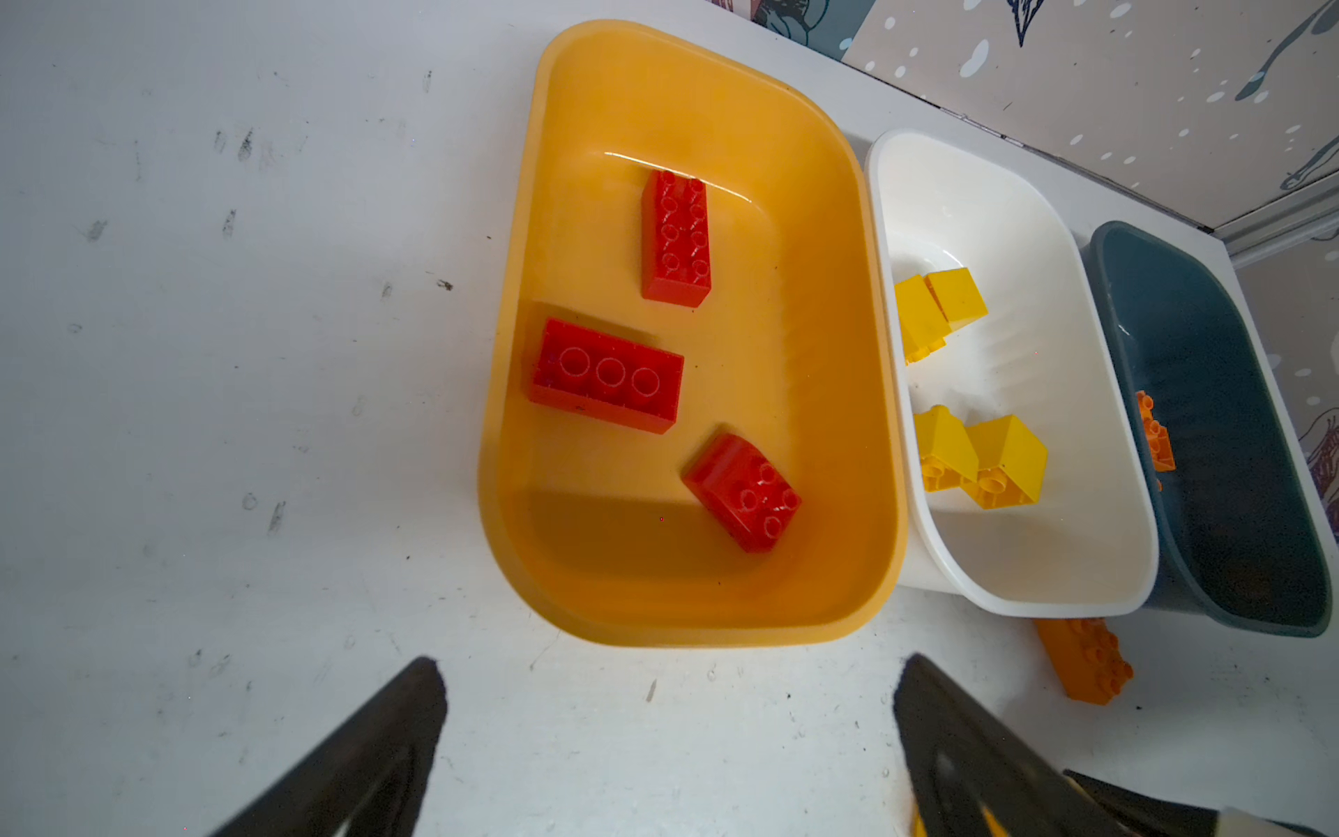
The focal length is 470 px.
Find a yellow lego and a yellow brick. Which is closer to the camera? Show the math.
Yellow lego: pixel (941, 434), depth ~ 25.2 cm
Yellow brick: pixel (955, 291), depth ~ 28.9 cm
Depths: 25.2 < 28.9
Closer to the camera: yellow lego
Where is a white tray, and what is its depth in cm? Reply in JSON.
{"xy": [1057, 559], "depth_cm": 27.1}
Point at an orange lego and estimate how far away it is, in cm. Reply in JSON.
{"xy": [1081, 643], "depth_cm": 26.7}
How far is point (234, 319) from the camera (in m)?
0.184
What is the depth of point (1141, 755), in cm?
28.3
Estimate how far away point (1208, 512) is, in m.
0.338
